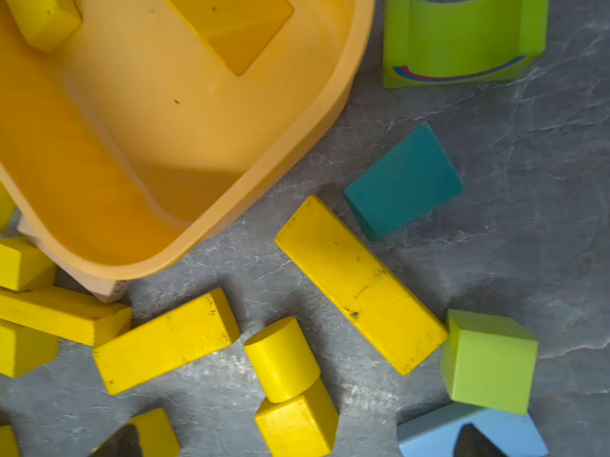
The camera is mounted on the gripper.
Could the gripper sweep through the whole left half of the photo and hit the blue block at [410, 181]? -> no
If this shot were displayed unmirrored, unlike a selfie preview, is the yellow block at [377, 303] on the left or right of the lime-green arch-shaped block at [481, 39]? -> left
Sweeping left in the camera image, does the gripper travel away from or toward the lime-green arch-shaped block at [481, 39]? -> away from
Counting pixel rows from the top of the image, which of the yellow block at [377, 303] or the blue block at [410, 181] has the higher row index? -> the yellow block
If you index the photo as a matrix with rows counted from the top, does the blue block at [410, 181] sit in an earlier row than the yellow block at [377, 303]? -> yes
